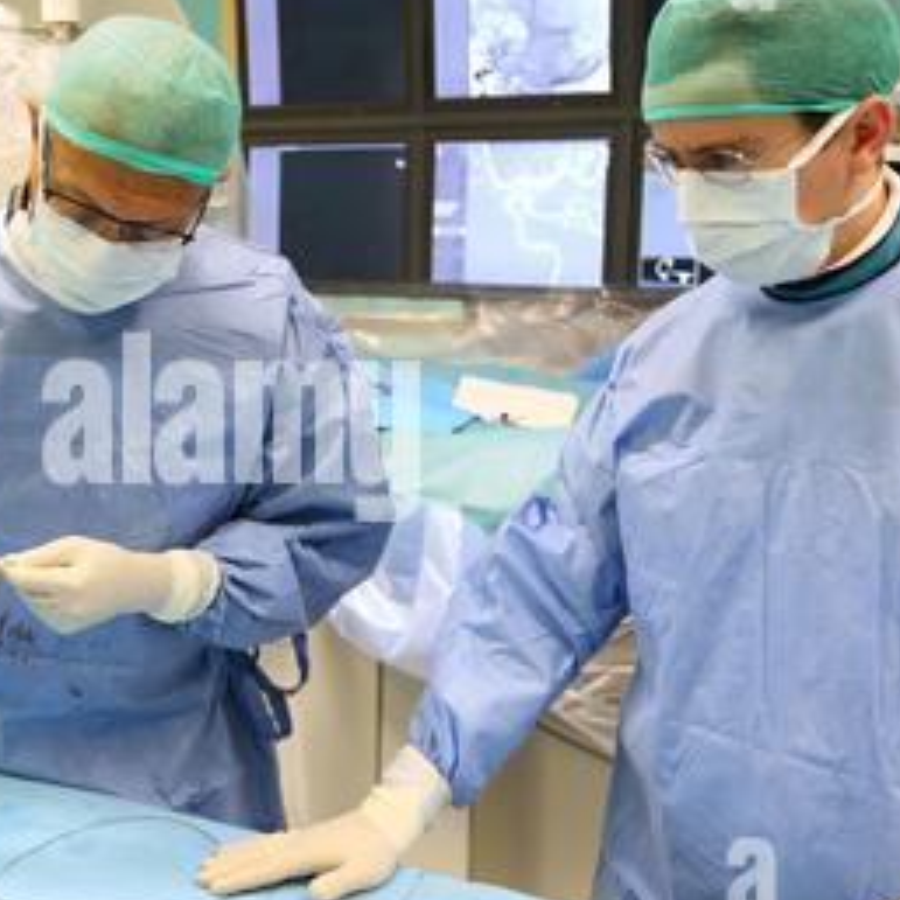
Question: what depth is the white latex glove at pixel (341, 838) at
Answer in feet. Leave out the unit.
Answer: 6.4

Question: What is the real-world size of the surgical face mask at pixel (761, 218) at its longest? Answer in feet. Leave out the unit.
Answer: 0.6

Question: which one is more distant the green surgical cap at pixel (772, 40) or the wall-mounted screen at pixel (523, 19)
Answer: wall-mounted screen

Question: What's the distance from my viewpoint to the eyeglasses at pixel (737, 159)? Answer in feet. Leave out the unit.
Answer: 6.4

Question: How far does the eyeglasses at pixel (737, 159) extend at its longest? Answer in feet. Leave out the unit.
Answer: 0.6

